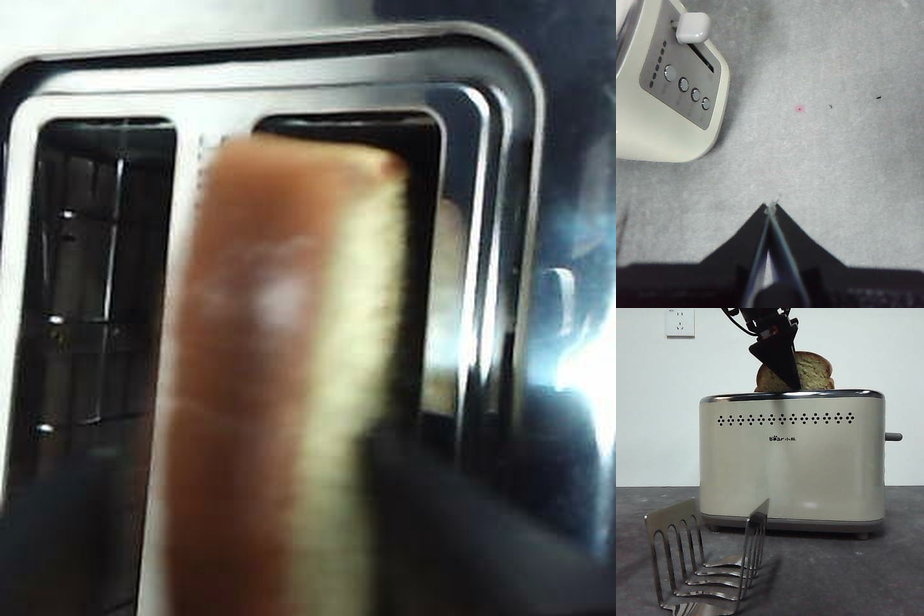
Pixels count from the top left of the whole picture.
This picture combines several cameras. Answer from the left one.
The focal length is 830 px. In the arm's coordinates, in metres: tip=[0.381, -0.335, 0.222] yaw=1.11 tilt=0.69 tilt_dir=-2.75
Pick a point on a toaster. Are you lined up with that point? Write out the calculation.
Toaster: pixel (600, 207)
Spot straight below the gripper: (246, 448)
Error right in the picture ~ 0.050 m
Error up in the picture ~ 0.037 m
Picture right, in the arm's axes = (cos(yaw), sin(yaw)) = (cos(1.11), sin(1.11)) = (0.445, 0.896)
Picture up, in the arm's axes = (-sin(yaw), cos(yaw)) = (-0.896, 0.445)
Move = error right * picture right + error up * picture up = 0.050 * (0.445, 0.896) + 0.037 * (-0.896, 0.445) = (-0.011, 0.061) m
Goal = tip + move = (0.381, -0.335) + (-0.011, 0.061) = (0.370, -0.274) m
Length of the move = sqrt((-0.011)**2 + 0.061**2) = 0.062 m
Lined up (within 0.02 m)? 0.062 >= 0.02, so no
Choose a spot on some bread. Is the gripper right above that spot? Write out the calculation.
Bread: pixel (280, 390)
Spot straight below the gripper: (246, 448)
Error right in the picture ~ 0.005 m
Error up in the picture ~ 0.009 m
Picture right, in the arm's axes = (cos(yaw), sin(yaw)) = (cos(1.11), sin(1.11)) = (0.445, 0.896)
Picture up, in the arm's axes = (-sin(yaw), cos(yaw)) = (-0.896, 0.445)
Move = error right * picture right + error up * picture up = 0.005 * (0.445, 0.896) + 0.009 * (-0.896, 0.445) = (-0.006, 0.008) m
Goal = tip + move = (0.381, -0.335) + (-0.006, 0.008) = (0.375, -0.327) m
Length of the move = sqrt((-0.006)**2 + 0.008**2) = 0.010 m
Lined up (within 0.02 m)? 0.010 < 0.02, so yes
